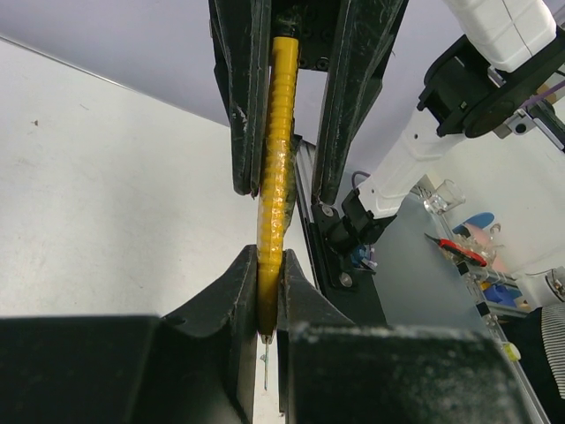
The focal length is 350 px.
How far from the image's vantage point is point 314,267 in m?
0.636

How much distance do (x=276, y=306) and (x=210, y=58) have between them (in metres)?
0.689

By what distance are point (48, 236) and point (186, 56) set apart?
428 mm

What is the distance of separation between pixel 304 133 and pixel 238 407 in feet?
2.704

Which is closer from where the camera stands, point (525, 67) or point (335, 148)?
point (335, 148)

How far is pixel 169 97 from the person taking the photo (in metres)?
0.727

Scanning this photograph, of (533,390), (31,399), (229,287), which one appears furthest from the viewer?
(533,390)

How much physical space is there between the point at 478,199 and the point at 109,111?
137.9cm

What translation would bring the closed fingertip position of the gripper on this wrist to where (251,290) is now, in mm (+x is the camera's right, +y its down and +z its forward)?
(-3, 3, -55)

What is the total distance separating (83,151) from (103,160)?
0.029 meters

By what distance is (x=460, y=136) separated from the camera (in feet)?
1.428

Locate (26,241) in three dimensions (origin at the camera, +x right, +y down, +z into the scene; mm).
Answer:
(-291, 29, 392)

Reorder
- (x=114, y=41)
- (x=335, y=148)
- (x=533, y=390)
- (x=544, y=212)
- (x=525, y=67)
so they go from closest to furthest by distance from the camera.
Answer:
1. (x=335, y=148)
2. (x=525, y=67)
3. (x=114, y=41)
4. (x=533, y=390)
5. (x=544, y=212)

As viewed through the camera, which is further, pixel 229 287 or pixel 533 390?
pixel 533 390

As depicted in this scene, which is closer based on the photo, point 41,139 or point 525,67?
point 525,67

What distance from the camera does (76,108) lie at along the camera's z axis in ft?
1.791

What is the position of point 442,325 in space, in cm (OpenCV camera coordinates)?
(35.2, 23.8, 74.9)

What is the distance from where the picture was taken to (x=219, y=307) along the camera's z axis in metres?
0.082

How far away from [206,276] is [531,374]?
81.8 cm

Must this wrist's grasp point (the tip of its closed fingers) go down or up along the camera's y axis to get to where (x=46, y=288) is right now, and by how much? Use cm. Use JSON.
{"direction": "down", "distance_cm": 6.2}

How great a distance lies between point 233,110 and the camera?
0.383 ft

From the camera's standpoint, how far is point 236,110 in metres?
0.116

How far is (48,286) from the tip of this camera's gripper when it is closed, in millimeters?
344

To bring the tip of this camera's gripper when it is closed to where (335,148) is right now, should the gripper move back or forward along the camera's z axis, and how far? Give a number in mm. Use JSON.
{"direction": "back", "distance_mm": 31}

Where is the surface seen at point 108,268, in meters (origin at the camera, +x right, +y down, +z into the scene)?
(-0.213, 0.064, 0.426)

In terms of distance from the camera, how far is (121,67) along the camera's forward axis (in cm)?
66.4

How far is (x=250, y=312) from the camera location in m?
0.080
